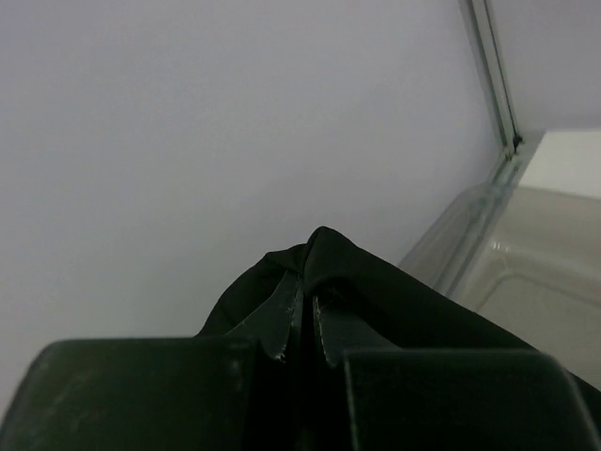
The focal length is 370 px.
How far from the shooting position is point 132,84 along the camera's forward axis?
0.269 meters

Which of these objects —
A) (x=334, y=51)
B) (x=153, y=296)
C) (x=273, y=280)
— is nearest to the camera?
(x=273, y=280)

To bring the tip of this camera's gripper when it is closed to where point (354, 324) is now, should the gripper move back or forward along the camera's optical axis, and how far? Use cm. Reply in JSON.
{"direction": "back", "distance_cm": 6.3}

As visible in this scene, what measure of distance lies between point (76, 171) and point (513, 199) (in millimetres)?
447

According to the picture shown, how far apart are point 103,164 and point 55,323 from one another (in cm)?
11.9

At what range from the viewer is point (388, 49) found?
43.7cm

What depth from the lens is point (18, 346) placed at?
0.248 metres

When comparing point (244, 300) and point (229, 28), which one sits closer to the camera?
point (244, 300)

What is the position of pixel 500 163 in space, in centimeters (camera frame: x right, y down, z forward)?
(34.6, -11.0, 64.4)

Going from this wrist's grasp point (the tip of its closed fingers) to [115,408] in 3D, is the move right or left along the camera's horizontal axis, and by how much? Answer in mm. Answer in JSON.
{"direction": "left", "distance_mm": 17}

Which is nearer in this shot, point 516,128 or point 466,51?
point 466,51

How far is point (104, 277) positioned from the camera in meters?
0.275

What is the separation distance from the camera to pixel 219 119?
31.5cm

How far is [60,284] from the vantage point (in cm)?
25.8

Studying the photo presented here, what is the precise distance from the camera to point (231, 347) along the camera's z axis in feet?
0.112

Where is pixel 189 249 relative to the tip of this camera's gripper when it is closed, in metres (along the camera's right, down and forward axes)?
(-0.101, 0.001, 0.165)

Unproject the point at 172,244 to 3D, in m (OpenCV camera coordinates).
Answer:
(-0.111, 0.016, 0.305)

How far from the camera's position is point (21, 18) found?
0.226 metres

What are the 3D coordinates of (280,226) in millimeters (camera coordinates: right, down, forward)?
(-25, 1, 373)

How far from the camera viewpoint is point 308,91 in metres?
0.371

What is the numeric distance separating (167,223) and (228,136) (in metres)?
0.092

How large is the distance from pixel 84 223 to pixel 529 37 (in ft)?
2.002

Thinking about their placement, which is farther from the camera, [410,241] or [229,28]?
[410,241]

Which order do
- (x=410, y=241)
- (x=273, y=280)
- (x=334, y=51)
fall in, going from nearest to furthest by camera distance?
(x=273, y=280), (x=334, y=51), (x=410, y=241)

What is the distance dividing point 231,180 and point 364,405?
0.315 m

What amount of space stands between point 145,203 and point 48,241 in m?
0.069

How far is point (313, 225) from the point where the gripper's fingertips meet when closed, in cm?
25.4
